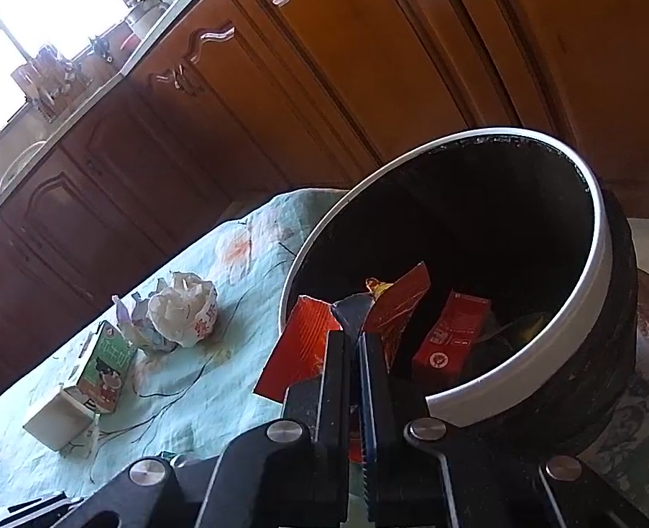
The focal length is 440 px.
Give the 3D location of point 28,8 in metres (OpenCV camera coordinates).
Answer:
(-1.448, -1.170, 1.504)

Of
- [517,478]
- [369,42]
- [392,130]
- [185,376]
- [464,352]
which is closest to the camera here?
[517,478]

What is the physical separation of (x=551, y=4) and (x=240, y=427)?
0.55 meters

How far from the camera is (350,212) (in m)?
0.31

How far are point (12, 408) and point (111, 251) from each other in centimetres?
98.4

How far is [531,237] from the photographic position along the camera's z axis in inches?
11.44

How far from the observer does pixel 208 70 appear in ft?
3.34

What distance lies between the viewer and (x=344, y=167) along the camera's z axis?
102.8 cm

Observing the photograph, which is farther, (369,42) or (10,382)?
(10,382)

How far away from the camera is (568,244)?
10.10 inches

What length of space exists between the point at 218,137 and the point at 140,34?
0.60 meters

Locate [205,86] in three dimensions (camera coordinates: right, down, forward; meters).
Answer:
(-0.324, -0.469, 1.093)

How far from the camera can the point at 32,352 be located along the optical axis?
4.355ft

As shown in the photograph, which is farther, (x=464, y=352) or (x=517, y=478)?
(x=464, y=352)

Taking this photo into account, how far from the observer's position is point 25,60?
59.78 inches

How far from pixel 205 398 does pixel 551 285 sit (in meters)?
0.26

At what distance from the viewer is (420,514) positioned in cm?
7.1

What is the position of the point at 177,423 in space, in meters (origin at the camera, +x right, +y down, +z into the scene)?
(-0.102, 0.111, 0.282)

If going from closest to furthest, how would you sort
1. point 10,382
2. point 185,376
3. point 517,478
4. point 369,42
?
point 517,478
point 185,376
point 369,42
point 10,382

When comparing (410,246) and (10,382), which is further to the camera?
(10,382)

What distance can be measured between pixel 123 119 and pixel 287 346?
153.3 cm

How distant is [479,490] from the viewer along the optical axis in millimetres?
65

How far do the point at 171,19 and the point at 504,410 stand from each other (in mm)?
1078
